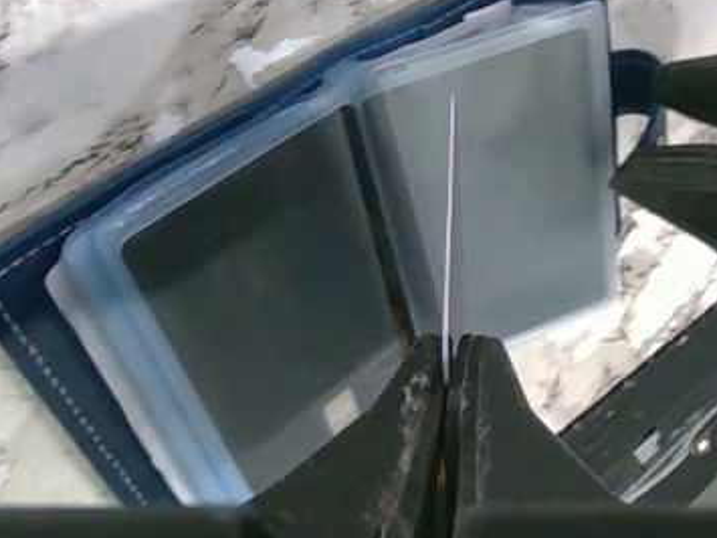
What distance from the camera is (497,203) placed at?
0.686 ft

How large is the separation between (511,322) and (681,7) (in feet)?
0.37

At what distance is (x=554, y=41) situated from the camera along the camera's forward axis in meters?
0.19

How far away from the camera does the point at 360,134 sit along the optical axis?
0.631 feet

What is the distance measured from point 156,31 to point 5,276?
5.0cm

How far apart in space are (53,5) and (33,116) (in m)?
0.02

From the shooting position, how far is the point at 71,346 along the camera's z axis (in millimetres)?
175

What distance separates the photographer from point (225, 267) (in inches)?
7.18

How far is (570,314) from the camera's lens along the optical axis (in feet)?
0.77

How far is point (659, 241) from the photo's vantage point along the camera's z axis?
30.4 centimetres

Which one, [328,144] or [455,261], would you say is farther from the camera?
[455,261]

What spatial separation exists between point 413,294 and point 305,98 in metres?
0.06

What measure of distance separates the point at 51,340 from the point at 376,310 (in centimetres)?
7.5

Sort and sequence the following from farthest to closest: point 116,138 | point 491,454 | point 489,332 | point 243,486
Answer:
point 489,332 → point 243,486 → point 116,138 → point 491,454

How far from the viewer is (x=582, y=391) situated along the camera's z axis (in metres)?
0.31

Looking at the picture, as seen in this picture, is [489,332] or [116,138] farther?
[489,332]

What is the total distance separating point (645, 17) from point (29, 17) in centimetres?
17.0

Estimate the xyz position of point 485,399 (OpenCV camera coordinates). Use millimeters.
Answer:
(16, 16, 109)

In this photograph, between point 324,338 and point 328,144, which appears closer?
point 328,144

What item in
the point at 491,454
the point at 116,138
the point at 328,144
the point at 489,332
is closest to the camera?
the point at 491,454

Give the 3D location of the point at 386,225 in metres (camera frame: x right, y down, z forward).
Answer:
(0.007, -0.010, 0.207)

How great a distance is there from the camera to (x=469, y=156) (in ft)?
0.66

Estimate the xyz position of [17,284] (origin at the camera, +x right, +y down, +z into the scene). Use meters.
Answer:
(-0.058, 0.002, 0.163)
